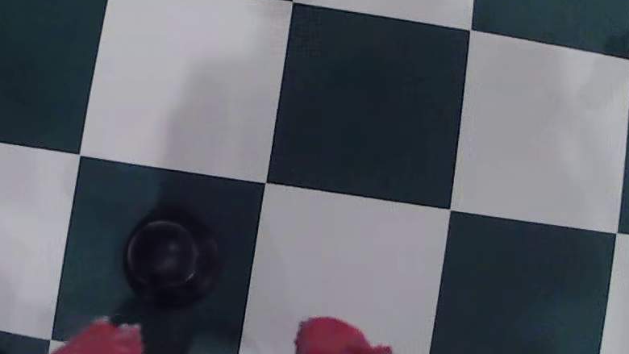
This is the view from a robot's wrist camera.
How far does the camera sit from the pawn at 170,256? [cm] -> Close to 17.7 cm.
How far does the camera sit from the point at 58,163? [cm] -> Close to 18.9 cm.
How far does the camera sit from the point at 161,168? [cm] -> Close to 19.0 cm.
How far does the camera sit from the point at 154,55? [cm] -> Close to 19.2 cm.
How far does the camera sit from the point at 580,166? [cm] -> Close to 19.6 cm.
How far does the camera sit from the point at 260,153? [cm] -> Close to 19.2 cm.
